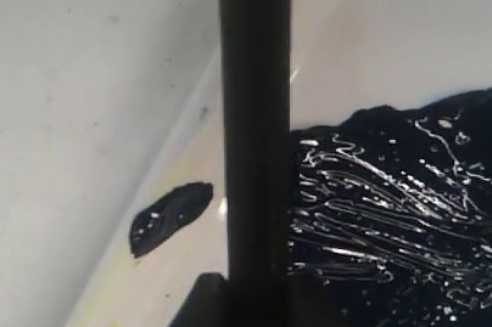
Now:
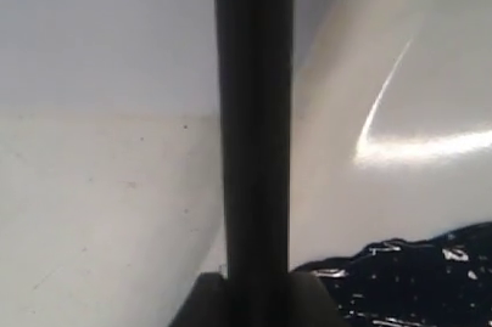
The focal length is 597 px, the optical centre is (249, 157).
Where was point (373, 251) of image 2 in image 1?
[361, 119]
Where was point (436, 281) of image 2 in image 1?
[421, 160]
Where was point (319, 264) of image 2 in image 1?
[305, 133]
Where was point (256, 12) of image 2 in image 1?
moved
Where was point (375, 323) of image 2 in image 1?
[355, 211]
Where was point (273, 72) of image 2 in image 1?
moved
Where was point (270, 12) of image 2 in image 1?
moved
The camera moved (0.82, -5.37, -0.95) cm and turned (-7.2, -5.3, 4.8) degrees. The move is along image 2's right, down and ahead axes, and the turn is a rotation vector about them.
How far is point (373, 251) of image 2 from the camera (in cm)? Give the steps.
In image 1: (361, 119)
Lens distortion: small
With the camera's turn undone = (361, 119) rotated by (7.2, 5.3, -4.8) degrees = (415, 29)
Shift in y = 29 - 251 = -222 px
Pixels from centre = 29 - 157 = -128 px
Depth = (focal length * move down - pixels from centre * move ahead) / shift = (597 * (-5.37) - (-128) * (-0.95)) / (-222) = (-3205.89 - 121.6) / (-222) = -3327.49 / (-222) = 15.0 cm
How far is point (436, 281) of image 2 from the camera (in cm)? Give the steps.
In image 1: (421, 160)
Lens distortion: small
With the camera's turn undone = (421, 160) rotated by (7.2, 5.3, -4.8) degrees = (481, 66)
Shift in y = 66 - 281 = -215 px
Pixels from centre = 66 - 157 = -91 px
Depth = (focal length * move down - pixels from centre * move ahead) / shift = (597 * (-5.37) - (-91) * (-0.95)) / (-215) = (-3205.89 - 86.45) / (-215) = -3292.34 / (-215) = 15.3 cm
